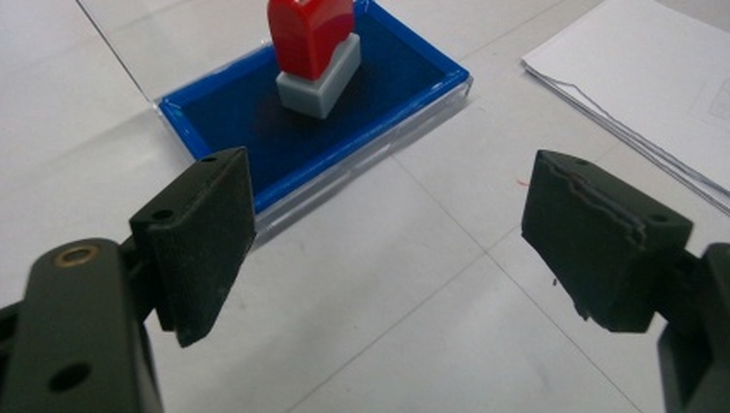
From the lens, the spot at (677, 200) is about 169 mm away.
In this image, the depth of the spot at (9, 159) is roughly 184 mm.
The distance between the camera and the spot at (508, 362) comes out to 137 mm.
From the lens, the spot at (16, 184) is about 176 mm away.
The estimated distance from the spot at (350, 74) to the spot at (16, 184) is 168 mm.
